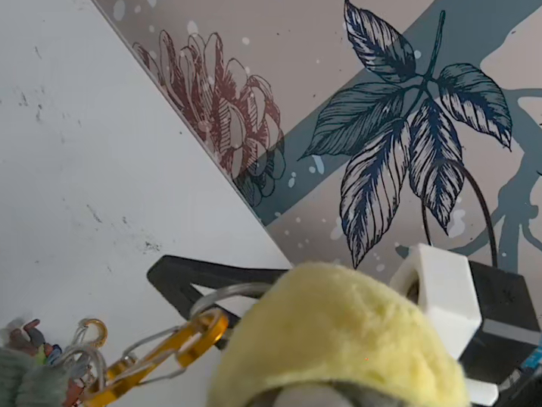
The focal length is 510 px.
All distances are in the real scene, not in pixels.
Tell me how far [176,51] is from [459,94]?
0.421m

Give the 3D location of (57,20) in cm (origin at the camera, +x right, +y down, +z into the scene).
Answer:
(-24.6, -20.4, 69.1)

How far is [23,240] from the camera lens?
509 mm

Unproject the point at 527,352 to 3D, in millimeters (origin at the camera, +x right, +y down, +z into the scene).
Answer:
(87, 47, 157)

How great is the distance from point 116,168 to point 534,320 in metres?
0.540

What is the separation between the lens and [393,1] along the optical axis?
648 mm

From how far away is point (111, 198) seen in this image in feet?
1.979

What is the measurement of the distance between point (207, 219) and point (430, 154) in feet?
1.025

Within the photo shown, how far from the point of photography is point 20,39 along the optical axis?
0.633 m

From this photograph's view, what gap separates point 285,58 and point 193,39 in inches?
5.69

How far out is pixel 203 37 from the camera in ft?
2.574

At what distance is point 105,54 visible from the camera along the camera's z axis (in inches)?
28.29

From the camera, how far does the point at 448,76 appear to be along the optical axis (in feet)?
2.118

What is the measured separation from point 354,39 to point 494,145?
23.0 cm

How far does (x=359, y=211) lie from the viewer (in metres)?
0.768

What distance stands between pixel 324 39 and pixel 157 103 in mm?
239

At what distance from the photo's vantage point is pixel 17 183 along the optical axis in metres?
0.535

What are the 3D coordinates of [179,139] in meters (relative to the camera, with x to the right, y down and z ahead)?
(-0.114, -0.079, 0.735)
